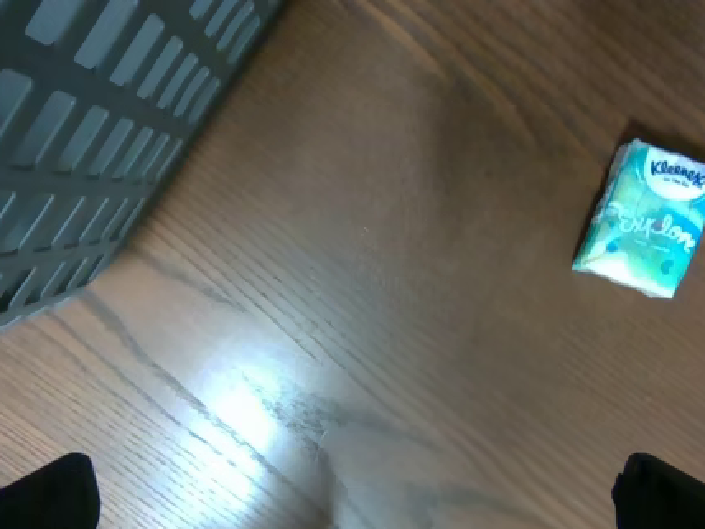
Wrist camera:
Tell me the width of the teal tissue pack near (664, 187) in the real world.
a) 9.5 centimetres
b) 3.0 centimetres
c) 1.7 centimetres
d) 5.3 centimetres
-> d)
